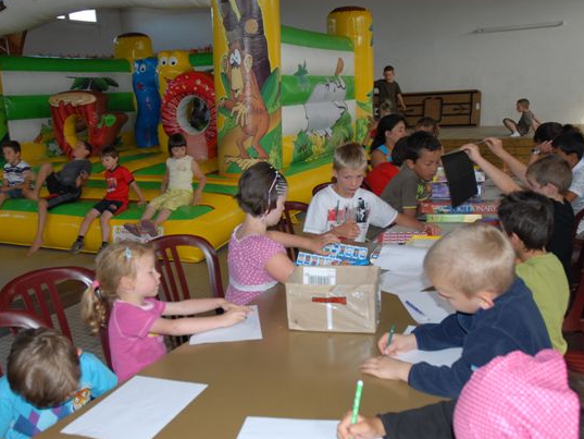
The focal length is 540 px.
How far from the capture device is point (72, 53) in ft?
45.7

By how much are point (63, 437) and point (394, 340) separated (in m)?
0.87

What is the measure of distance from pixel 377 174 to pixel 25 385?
2.82 metres

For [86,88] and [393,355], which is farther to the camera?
[86,88]

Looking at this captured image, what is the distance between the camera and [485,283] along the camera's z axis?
1247 mm

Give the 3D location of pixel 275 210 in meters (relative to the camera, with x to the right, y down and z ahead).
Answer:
(-0.06, -0.03, 2.08)

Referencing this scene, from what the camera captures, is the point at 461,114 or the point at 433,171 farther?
the point at 461,114

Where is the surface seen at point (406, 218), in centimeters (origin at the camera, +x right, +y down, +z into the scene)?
(60, -1, 284)

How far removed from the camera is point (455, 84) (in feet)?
43.3

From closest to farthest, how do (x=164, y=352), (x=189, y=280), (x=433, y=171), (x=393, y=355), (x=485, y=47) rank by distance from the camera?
(x=393, y=355)
(x=164, y=352)
(x=433, y=171)
(x=189, y=280)
(x=485, y=47)

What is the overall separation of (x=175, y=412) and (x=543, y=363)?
83cm

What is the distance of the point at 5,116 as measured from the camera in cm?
687

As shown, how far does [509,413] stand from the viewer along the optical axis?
27.9 inches

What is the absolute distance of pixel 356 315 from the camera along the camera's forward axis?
1601mm

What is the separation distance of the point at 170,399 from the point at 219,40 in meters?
4.68

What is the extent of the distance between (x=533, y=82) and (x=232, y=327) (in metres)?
12.8

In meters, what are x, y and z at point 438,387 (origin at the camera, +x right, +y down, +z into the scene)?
(0.34, 0.39, 1.26)

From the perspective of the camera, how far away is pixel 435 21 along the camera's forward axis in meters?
13.1

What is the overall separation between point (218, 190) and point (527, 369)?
477cm

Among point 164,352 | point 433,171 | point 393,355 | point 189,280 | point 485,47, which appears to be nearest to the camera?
point 393,355

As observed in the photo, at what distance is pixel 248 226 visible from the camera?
207cm

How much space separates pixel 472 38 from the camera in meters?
12.9

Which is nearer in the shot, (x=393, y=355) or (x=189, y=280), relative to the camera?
(x=393, y=355)
